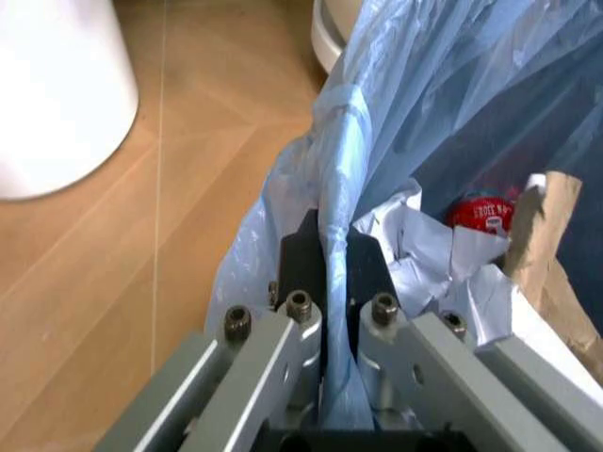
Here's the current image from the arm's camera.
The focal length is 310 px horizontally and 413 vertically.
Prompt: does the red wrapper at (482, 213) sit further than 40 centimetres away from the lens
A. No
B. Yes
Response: A

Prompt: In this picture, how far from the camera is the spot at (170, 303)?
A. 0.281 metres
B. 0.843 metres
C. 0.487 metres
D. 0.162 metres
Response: C

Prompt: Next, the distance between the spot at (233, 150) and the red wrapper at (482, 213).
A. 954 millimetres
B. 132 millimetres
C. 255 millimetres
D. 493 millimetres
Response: D

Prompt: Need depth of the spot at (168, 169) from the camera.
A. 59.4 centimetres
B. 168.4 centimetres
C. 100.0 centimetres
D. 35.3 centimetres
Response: A

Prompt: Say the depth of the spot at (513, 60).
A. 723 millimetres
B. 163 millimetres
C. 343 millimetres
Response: B

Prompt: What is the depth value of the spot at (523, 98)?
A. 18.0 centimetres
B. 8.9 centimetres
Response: A

